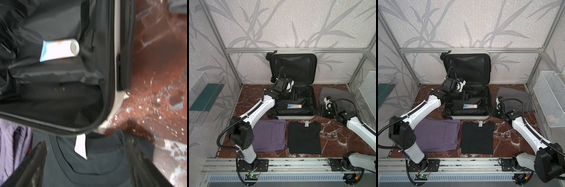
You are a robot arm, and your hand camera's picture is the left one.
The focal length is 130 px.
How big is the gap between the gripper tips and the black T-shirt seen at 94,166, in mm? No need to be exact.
155
